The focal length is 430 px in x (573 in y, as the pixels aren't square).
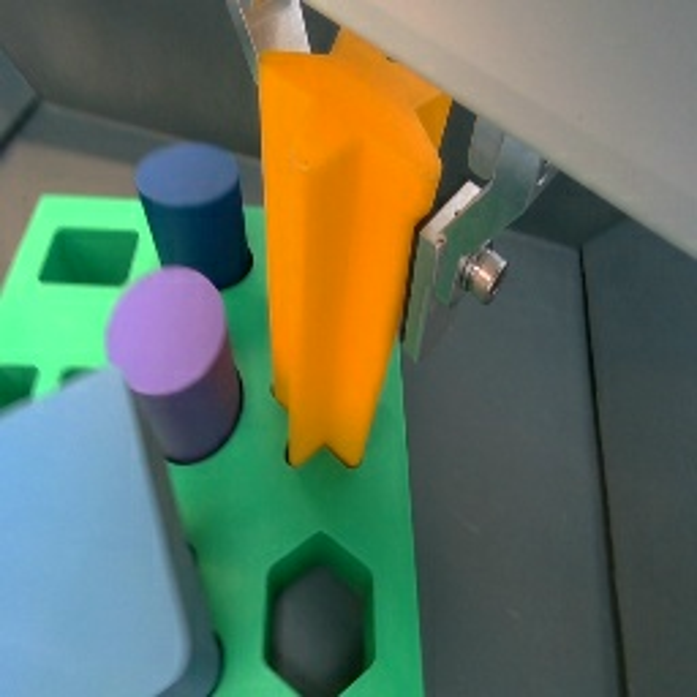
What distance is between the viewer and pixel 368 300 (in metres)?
0.144

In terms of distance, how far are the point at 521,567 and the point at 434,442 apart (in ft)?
0.246

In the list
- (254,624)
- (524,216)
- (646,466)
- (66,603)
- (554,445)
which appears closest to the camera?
(66,603)

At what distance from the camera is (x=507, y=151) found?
9.4cm

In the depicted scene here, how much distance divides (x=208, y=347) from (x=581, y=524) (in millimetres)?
239

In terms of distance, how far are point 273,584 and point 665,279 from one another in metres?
0.300

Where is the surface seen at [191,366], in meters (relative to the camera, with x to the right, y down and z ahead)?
(-0.063, 0.006, 0.179)

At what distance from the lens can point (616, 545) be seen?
0.253 metres

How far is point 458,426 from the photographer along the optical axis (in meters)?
0.287

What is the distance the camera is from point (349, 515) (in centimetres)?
20.8

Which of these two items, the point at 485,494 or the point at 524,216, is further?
the point at 524,216

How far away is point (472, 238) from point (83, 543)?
11.3cm

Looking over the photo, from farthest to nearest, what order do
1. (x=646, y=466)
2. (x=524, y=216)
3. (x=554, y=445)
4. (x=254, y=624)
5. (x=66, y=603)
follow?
(x=524, y=216)
(x=554, y=445)
(x=646, y=466)
(x=254, y=624)
(x=66, y=603)

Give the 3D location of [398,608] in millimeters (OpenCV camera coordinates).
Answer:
(26, 88, 191)

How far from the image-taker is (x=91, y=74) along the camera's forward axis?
0.363m

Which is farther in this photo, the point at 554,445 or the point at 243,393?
the point at 554,445

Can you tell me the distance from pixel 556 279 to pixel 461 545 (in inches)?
7.53

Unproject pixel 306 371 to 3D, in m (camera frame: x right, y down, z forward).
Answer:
(-0.013, 0.007, 0.167)

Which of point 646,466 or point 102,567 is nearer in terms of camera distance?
point 102,567

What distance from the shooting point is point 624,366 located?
0.954 ft

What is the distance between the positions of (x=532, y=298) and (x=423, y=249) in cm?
25.7

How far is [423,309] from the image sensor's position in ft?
0.418

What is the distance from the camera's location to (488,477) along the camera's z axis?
0.273m
